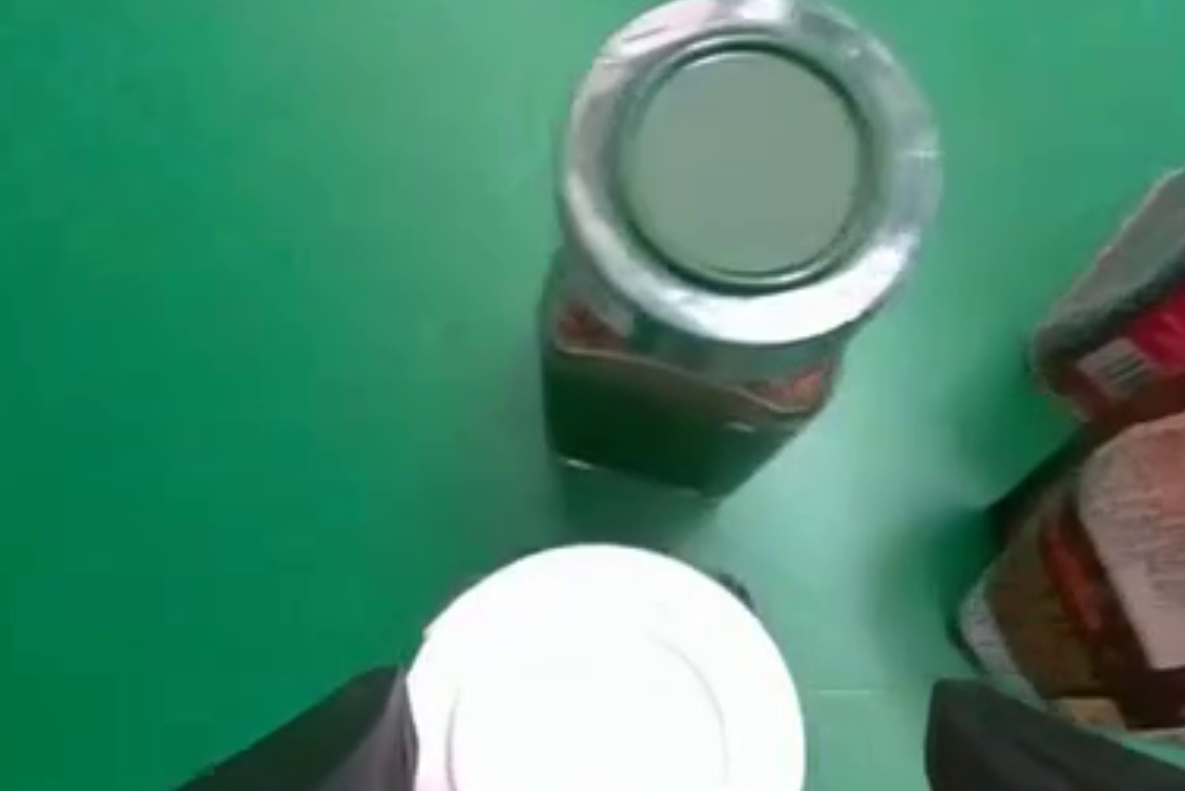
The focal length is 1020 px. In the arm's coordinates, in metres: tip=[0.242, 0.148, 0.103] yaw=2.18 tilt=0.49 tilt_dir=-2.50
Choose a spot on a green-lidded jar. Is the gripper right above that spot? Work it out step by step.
Green-lidded jar: at (751, 143)
Going straight down, the gripper lands at: (681, 712)
Gap right in the picture ~ 0.008 m
Gap up in the picture ~ 0.063 m
Picture right, in the arm's axes = (cos(yaw), sin(yaw)) = (cos(2.18), sin(2.18)) = (-0.572, 0.820)
Picture up, in the arm's axes = (-sin(yaw), cos(yaw)) = (-0.820, -0.572)
Move = gap right * picture right + gap up * picture up = 0.008 * (-0.572, 0.820) + 0.063 * (-0.820, -0.572) = (-0.056, -0.029) m
New position = tip + move = (0.242, 0.148) + (-0.056, -0.029) = (0.186, 0.119) m
Distance to move = sqrt((-0.056)**2 + (-0.029)**2) = 0.063 m
Lined up (within 0.02 m)? 0.063 >= 0.02, so no
